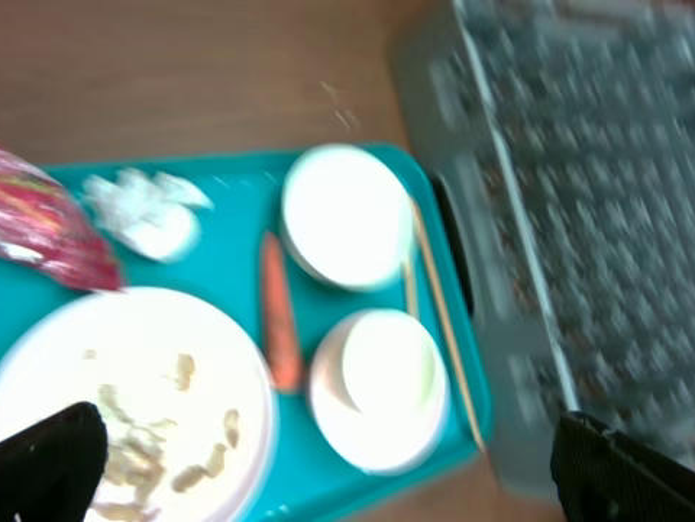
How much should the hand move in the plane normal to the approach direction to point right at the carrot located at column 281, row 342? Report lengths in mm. To center the carrot located at column 281, row 342 on the tool axis, the gripper moves 37 mm to the left and 143 mm down.
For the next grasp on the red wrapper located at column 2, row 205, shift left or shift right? Pretty sure it's left.
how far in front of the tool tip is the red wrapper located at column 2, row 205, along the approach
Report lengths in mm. Estimated 219 mm.
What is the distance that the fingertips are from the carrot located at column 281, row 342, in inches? Looks like 10.7 in.
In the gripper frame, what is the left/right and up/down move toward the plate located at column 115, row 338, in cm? Aligning the claw with the plate located at column 115, row 338 in the end effector's frame takes 15.1 cm to the left and 12.1 cm down.
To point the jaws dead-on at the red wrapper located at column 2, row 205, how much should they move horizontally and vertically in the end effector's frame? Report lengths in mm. It's 215 mm to the left and 28 mm down in the gripper's frame.
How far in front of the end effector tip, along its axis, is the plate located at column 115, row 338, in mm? The plate located at column 115, row 338: 201 mm.
